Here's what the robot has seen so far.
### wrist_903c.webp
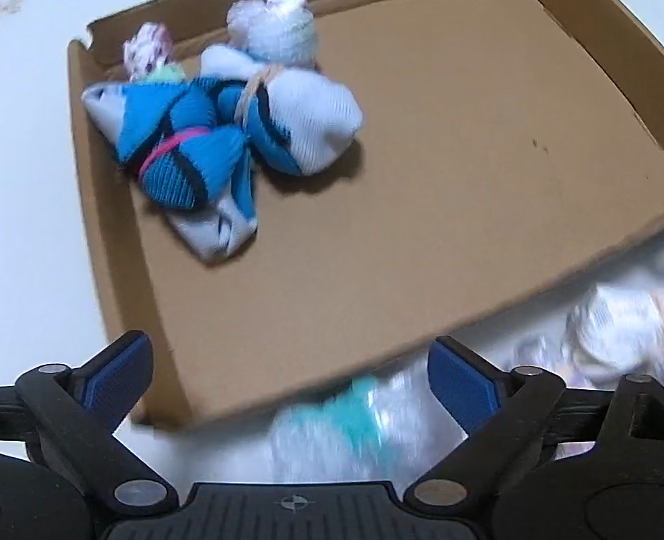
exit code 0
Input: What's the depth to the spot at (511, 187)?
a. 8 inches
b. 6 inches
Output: a
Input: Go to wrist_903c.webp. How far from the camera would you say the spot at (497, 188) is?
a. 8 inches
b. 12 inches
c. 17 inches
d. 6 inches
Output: a
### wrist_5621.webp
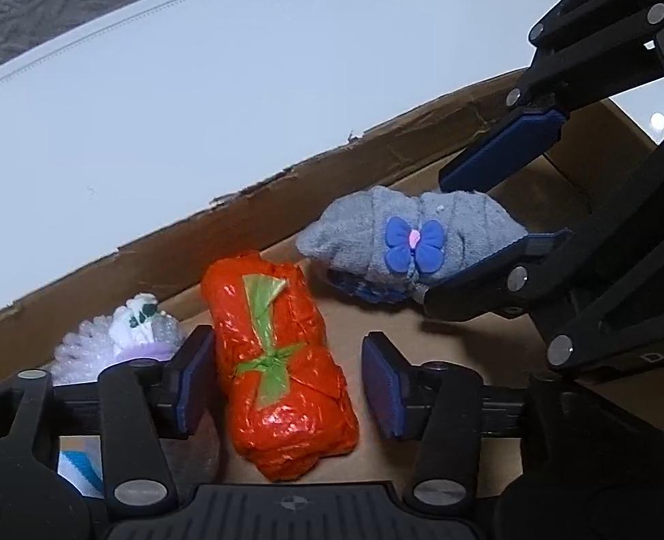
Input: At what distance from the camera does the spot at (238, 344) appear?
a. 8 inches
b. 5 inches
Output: b
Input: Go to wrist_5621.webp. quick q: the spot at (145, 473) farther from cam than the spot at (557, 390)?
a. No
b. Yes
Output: a
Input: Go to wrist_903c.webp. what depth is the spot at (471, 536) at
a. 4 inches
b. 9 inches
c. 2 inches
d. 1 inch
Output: c
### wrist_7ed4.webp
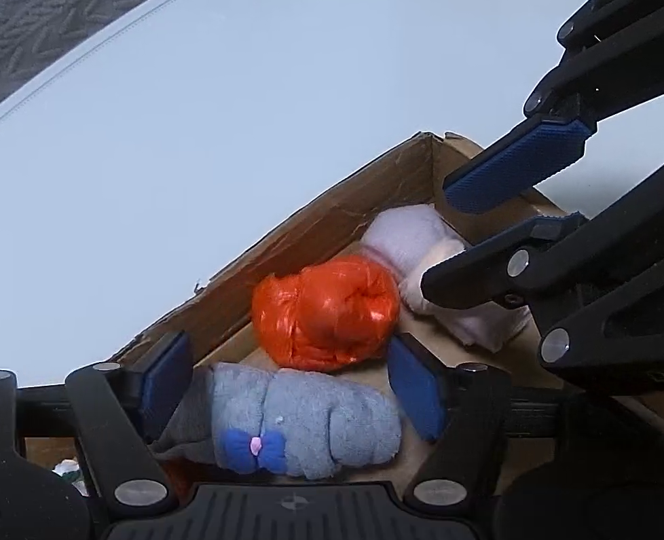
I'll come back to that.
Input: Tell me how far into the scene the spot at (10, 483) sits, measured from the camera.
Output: 2 inches.
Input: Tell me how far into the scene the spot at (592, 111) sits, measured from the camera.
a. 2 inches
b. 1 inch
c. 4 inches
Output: c
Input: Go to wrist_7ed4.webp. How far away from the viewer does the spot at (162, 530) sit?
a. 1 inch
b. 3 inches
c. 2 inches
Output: c
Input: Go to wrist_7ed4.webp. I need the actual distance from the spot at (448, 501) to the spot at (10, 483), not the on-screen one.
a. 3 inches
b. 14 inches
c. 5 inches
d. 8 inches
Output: a
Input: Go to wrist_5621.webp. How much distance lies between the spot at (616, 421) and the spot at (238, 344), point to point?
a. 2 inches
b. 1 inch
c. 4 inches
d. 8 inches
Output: c
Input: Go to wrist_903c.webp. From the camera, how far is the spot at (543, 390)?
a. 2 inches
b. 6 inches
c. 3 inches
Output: c
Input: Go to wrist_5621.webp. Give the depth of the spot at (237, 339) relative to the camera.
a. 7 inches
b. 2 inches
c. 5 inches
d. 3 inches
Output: c
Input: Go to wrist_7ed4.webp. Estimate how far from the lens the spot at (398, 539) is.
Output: 2 inches.
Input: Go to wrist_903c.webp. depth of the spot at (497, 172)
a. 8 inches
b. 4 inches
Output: a
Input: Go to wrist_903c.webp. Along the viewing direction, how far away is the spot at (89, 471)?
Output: 2 inches.
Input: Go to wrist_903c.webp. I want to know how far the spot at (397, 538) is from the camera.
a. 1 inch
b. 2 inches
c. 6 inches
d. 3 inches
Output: b
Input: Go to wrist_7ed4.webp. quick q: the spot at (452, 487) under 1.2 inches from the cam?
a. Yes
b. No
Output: b
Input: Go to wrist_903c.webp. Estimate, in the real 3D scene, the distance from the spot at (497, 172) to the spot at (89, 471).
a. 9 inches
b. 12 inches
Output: a
